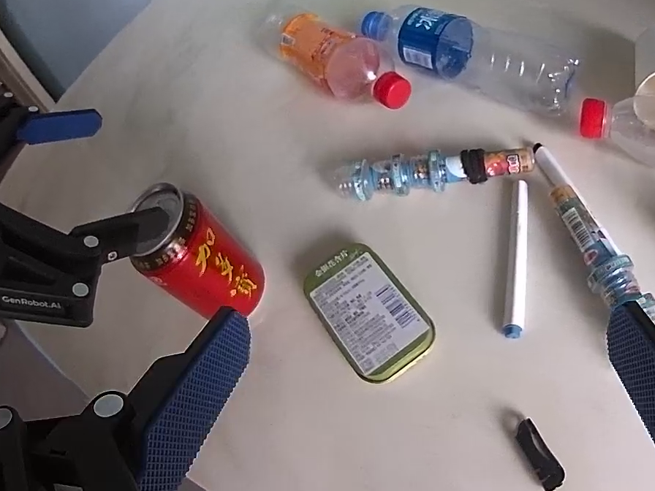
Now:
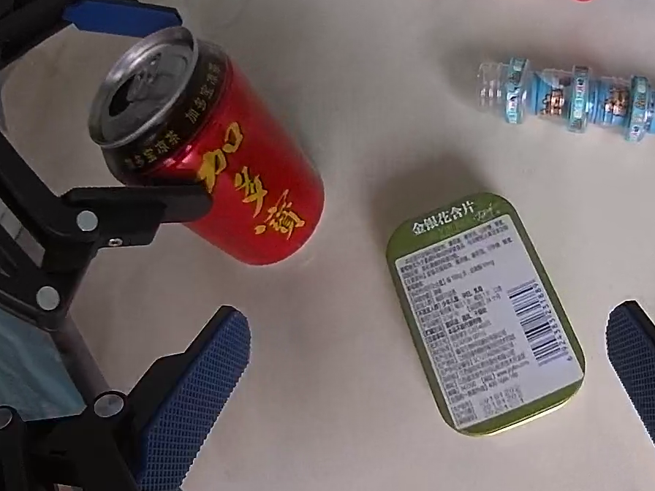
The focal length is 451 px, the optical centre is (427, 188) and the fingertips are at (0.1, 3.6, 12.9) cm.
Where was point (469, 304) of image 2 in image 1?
[355, 306]
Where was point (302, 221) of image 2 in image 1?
[255, 285]
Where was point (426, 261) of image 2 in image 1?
[327, 289]
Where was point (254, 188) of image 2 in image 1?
[225, 265]
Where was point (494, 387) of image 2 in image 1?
[380, 346]
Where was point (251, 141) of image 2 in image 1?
[218, 239]
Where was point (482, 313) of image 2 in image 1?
[363, 308]
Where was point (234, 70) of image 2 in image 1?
[200, 202]
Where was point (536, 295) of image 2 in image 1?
[391, 291]
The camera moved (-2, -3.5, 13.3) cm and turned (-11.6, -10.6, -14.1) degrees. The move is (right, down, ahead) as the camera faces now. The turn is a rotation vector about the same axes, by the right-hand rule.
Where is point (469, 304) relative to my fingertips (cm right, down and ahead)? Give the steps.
Same point in image 1: (355, 306)
Lens distortion: small
With the camera's turn undone = (355, 306) rotated by (11.6, 10.6, 14.1) degrees = (425, 202)
Parallax in y = 202 - 304 = -102 px
Pixels from centre = 202 - 188 = 14 px
Depth = (focal length * move down - pixels from centre * move ahead) / parallax = (451 * (-3.5) - 14 * 13.3) / (-102) = (-1578.5 - 186.2) / (-102) = -1764.7 / (-102) = 17.3 cm
Right of the camera = (x - centre x) * depth / focal length = (469 - 427) * 17.3 / 451 = 1.6 cm
Down from the camera = (y - centre y) * depth / focal length = (304 - 188) * 17.3 / 451 = 4.4 cm
Offset = (right, down, depth) - fingertips = (1.6, 4.4, 17.3) - (0.1, 3.6, 12.9) = (1.5, 0.8, 4.4) cm
If I closed now, would that point be between the fingertips? no
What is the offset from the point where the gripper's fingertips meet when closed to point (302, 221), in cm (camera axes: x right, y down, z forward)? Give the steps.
Same point in image 1: (255, 285)
Lens distortion: too large to triangulate
Depth: about 20.3 cm
Right of the camera: about -5.8 cm
Down from the camera: about 1.5 cm
Offset = (right, down, depth) - fingertips = (-5.8, 1.5, 20.3) - (0.1, 3.6, 12.9) = (-5.9, -2.1, 7.4) cm
If I closed now, would that point be between the fingertips? no
